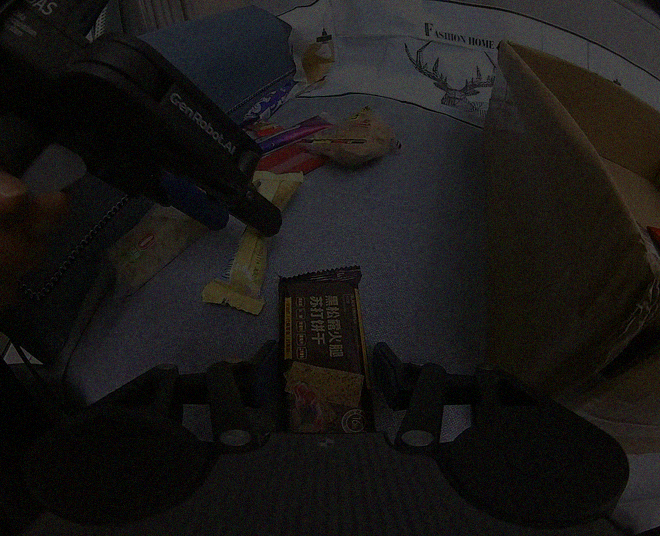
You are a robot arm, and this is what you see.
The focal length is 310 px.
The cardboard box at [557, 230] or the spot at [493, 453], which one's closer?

spot at [493, 453]

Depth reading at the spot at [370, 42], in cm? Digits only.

42.0

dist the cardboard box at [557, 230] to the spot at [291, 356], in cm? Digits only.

12.6

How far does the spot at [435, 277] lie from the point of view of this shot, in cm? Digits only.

19.8

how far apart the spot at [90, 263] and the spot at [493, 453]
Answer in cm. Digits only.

27.5

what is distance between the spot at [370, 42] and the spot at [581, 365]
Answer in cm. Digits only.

56.1

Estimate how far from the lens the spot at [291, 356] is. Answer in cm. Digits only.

13.1

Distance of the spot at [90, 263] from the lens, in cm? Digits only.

19.7

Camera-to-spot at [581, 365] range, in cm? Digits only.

7.1

